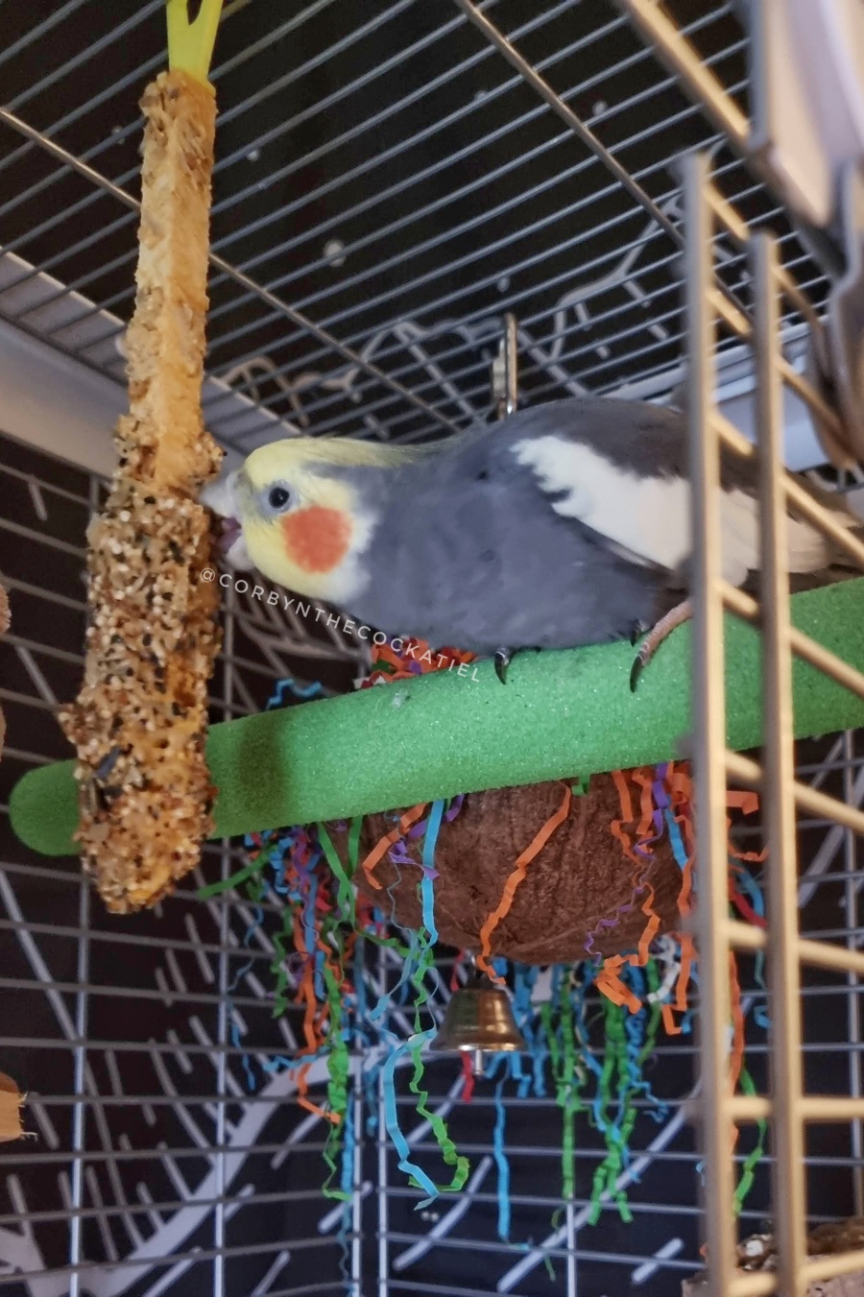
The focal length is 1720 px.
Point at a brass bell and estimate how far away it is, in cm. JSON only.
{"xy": [479, 1022], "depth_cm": 55.4}
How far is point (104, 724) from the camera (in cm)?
46.5
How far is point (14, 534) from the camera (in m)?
0.580
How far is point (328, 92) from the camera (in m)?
0.496
